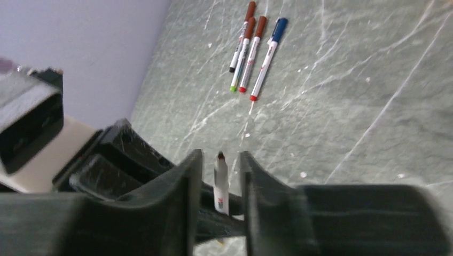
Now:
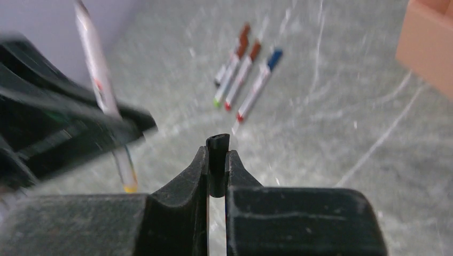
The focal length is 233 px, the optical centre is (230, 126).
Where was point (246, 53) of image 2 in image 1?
[254, 30]
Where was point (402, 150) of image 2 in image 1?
[425, 97]
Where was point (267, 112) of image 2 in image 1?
[278, 86]
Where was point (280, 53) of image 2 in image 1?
[285, 21]
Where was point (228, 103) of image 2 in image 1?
[243, 86]
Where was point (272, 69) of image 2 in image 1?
[278, 40]
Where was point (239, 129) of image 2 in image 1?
[253, 108]
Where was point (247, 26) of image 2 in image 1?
[253, 4]
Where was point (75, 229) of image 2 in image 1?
on the gripper
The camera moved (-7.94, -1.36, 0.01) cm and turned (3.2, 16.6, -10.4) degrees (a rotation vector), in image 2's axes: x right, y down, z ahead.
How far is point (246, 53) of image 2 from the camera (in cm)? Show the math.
Same point in image 1: (254, 30)
Lens distortion: small
Corrected for the turn = (254, 30) rotated by (-3.2, -16.6, 10.4) degrees = (202, 44)
Shift in x = 202 - 246 = -44 px
Pixels from centre = 202 - 230 = -28 px
Depth = (focal length * move right - pixels from centre * move ahead) / shift = (233 * (-7.94) - (-28) * 0.01) / (-44) = (-1850.02 - (-0.28)) / (-44) = -1849.74 / (-44) = 42.0 cm
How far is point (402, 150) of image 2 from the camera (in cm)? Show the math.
Same point in image 1: (425, 97)
Lens distortion: small
Corrected for the turn = (425, 97) rotated by (-3.2, -16.6, 10.4) degrees = (331, 138)
Shift in x = 331 - 402 = -71 px
Pixels from centre = 331 - 230 = 101 px
Depth = (focal length * move right - pixels from centre * move ahead) / shift = (233 * (-7.94) - 101 * 0.01) / (-71) = (-1850.02 - 1.01) / (-71) = -1851.03 / (-71) = 26.1 cm
